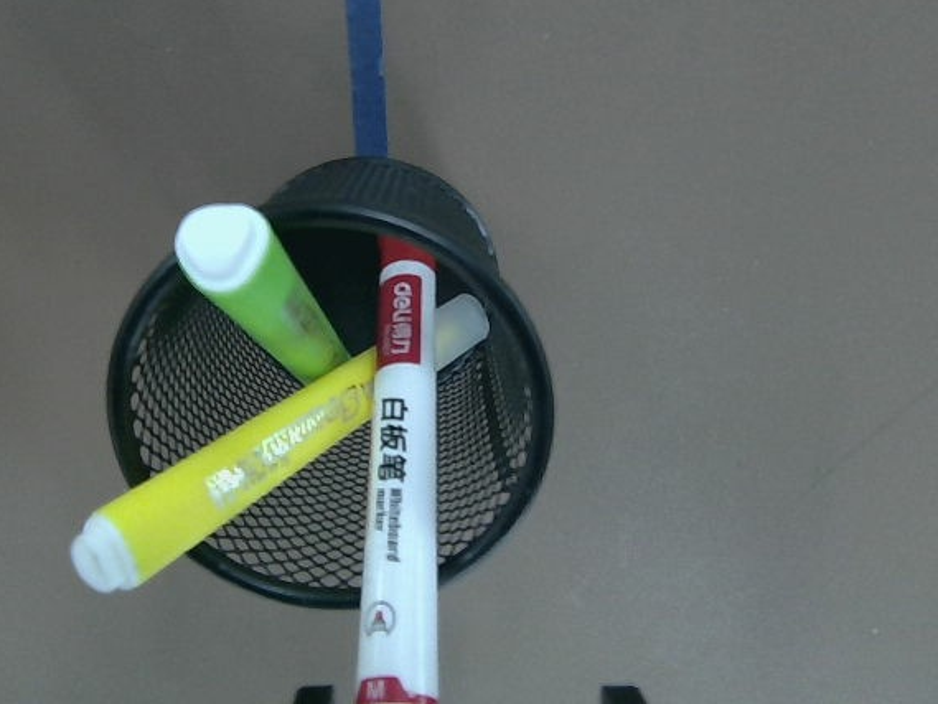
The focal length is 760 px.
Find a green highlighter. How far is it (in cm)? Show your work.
Location: (276, 300)
Edge pixels: (224, 314), (296, 269)
Size in the image = √((296 − 224)² + (314 − 269)²) = 85 px
Real size ≈ 1.5 cm
Distance from the camera = focal length × real size / size in the image = 760 × 1.5 / 85 = 13.4 cm
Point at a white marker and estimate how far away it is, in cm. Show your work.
Location: (396, 474)
Edge pixels: (369, 470), (435, 473)
Size in the image = √((435 − 369)² + (473 − 470)²) = 66 px
Real size ≈ 1.3 cm
Distance from the camera = focal length × real size / size in the image = 760 × 1.3 / 66 = 15.0 cm
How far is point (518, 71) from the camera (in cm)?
22.0
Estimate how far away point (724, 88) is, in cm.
22.0
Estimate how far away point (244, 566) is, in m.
0.165
